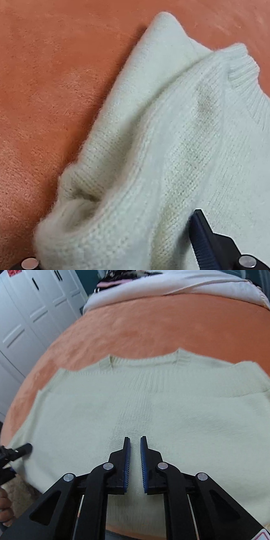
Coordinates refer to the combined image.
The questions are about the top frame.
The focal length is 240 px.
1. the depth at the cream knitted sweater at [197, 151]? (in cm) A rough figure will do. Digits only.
13
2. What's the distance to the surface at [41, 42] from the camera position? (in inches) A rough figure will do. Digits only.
5
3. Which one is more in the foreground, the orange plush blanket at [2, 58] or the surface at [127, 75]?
orange plush blanket at [2, 58]
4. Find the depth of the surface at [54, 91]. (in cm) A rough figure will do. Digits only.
13
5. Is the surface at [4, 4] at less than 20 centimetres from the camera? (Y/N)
Y.
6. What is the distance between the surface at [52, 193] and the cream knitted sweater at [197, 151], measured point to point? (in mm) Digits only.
83
